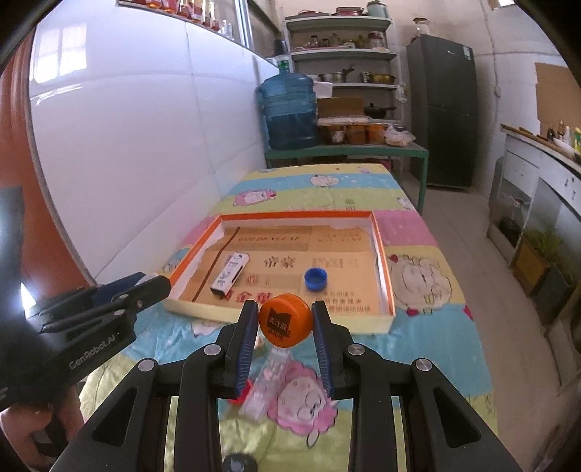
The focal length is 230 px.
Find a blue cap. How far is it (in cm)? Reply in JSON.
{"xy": [315, 277], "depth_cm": 29.9}
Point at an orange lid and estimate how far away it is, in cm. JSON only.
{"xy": [285, 318], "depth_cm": 11.6}
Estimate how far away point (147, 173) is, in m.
0.352
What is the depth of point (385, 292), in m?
0.249
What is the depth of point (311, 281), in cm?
29.6
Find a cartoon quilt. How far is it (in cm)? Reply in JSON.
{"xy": [305, 430], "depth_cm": 15.0}
